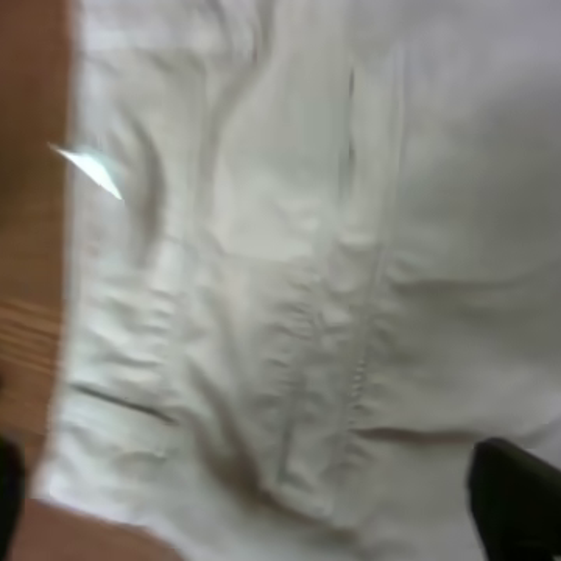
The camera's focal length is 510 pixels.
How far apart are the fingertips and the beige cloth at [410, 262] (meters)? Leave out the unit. 0.126
